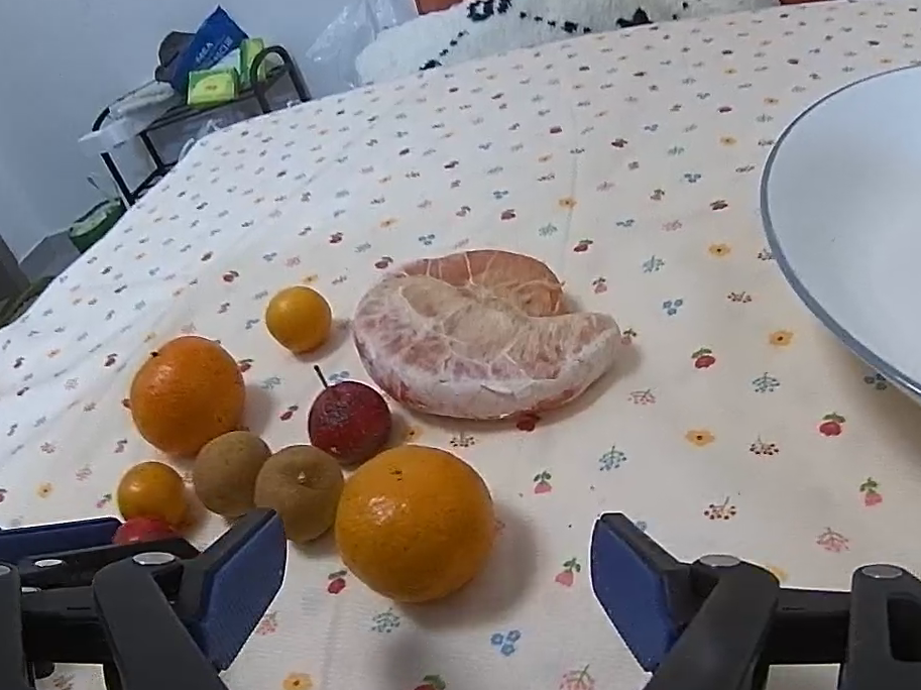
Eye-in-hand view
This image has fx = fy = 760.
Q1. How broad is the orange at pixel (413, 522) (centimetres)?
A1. 3.9 centimetres

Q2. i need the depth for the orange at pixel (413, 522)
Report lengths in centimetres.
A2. 17.0 centimetres

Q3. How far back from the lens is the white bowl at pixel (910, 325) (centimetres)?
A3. 18.7 centimetres

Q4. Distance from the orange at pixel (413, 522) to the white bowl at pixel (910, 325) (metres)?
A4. 0.151 metres

